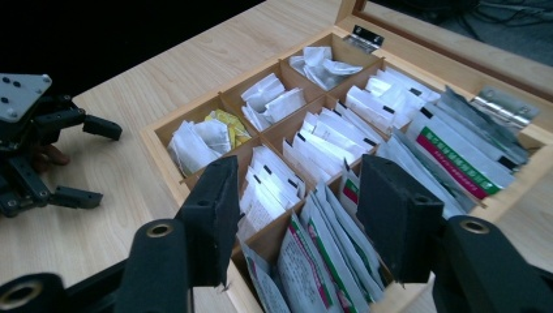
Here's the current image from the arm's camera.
> Is pixel <504, 138> set back farther from the camera than pixel <397, 115>? Answer yes or no.
no
> Check the photo: how much farther is pixel <374, 141> than pixel <372, 174>? Reply in plain English.
I'd say 11.8 cm.
> what depth is pixel <369, 295> at
Reply in plain English.
13.8 cm from the camera.
> Which of the two, pixel <76, 192> or pixel <213, 73>, is further from the camera? Reply in plain English.
Looks like pixel <213, 73>.
